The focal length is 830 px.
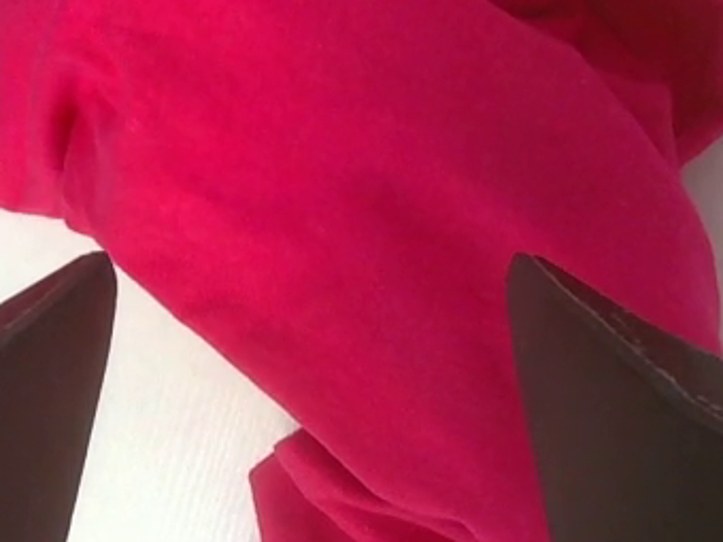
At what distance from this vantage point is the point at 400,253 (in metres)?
0.19

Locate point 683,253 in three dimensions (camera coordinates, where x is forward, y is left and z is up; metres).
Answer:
(0.184, -0.070, 0.004)

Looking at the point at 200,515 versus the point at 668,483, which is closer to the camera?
the point at 668,483

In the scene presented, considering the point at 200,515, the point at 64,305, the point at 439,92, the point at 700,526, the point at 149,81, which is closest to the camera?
the point at 700,526

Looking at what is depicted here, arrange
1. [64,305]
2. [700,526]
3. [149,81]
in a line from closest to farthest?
[700,526] → [64,305] → [149,81]

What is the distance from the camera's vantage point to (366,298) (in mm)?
198

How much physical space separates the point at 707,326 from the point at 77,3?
0.17 meters

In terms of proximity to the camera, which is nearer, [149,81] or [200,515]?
[149,81]

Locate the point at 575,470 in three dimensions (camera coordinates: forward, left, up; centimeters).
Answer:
(11.8, -2.9, -2.7)

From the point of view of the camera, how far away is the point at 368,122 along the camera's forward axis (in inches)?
7.21

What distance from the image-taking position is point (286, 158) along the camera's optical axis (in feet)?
0.65

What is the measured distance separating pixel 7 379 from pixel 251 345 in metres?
0.12

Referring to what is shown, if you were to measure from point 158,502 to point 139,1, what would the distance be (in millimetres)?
231

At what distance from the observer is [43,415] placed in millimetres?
111

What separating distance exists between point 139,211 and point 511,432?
0.361 feet

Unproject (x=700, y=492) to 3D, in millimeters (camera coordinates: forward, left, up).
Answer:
(81, -31, -20)

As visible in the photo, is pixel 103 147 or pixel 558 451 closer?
pixel 558 451

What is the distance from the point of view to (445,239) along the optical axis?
0.19 m

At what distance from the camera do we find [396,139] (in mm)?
182

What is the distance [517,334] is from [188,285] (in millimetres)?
105

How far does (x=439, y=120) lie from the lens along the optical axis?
178mm

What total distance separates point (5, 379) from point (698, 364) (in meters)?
0.08

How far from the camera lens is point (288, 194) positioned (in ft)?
0.66
